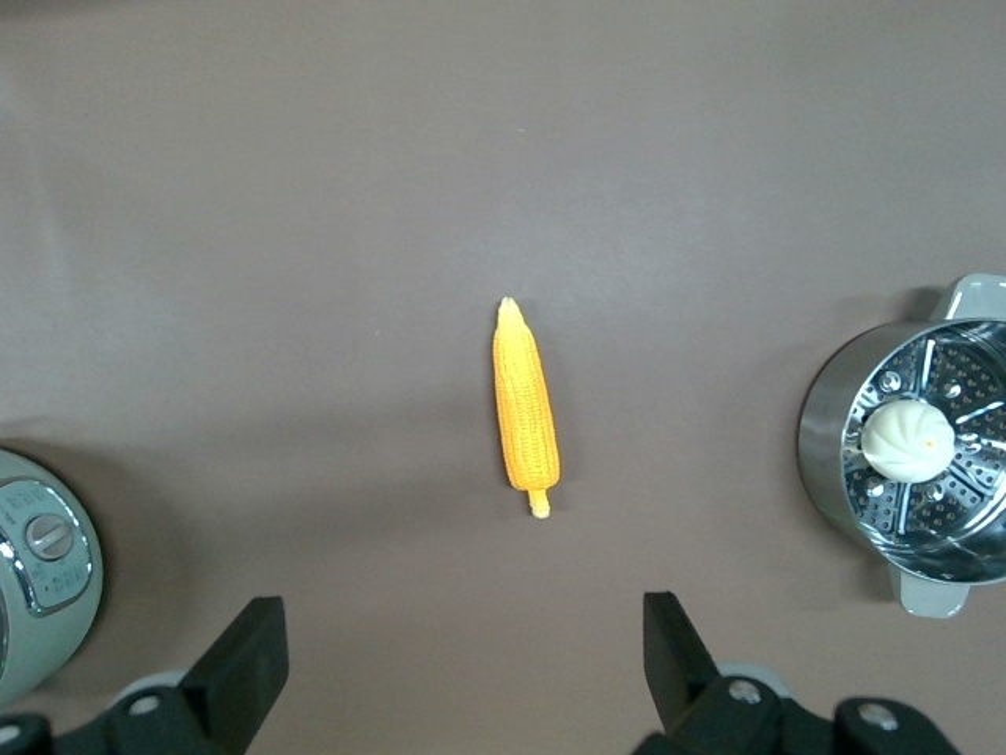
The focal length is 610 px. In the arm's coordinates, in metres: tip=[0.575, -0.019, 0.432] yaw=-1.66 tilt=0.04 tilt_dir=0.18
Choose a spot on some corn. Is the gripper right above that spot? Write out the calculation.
Corn: pixel (522, 408)
Where the gripper would land: (496, 406)
Error right in the image ≈ 0.024 m
Error up in the image ≈ 0.003 m
Image right, in the arm's axes = (cos(yaw), sin(yaw)) = (cos(-1.66), sin(-1.66)) = (-0.089, -0.996)
Image up, in the arm's axes = (-sin(yaw), cos(yaw)) = (0.996, -0.089)
Move = error right · image right + error up · image up = 0.024 · (-0.089, -0.996) + 0.003 · (0.996, -0.089) = (0.001, -0.024) m
Goal = tip + move = (0.575, -0.019) + (0.001, -0.024) = (0.576, -0.043) m
Length of the move = √(0.001² + (-0.024)²) = 0.024 m
Lined up (within 0.02 m)? 0.024 ≥ 0.02, so no
